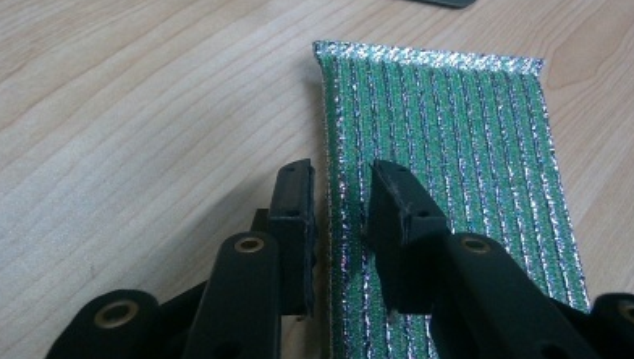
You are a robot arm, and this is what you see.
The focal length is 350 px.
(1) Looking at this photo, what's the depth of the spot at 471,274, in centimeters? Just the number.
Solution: 6.3
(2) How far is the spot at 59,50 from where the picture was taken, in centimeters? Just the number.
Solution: 12.0
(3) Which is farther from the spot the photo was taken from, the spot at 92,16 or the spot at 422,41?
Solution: spot at 422,41
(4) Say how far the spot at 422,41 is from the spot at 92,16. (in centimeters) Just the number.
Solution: 13.6
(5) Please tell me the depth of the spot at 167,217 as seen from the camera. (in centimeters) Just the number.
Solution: 11.2
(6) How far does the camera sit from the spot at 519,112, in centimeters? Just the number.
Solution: 14.8
